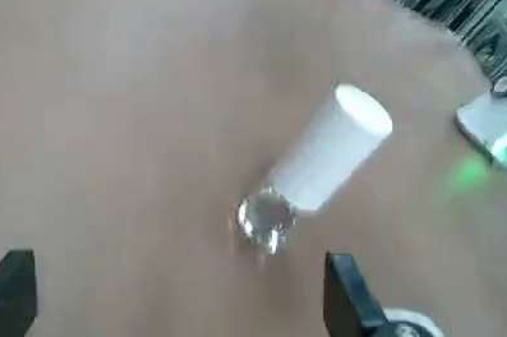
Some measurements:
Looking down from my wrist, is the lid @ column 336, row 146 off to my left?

no

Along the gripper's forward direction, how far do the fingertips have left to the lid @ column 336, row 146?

28.3 cm

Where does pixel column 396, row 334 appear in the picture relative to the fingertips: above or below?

below

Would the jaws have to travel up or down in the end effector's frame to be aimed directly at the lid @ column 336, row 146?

down

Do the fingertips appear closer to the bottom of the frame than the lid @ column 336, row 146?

yes

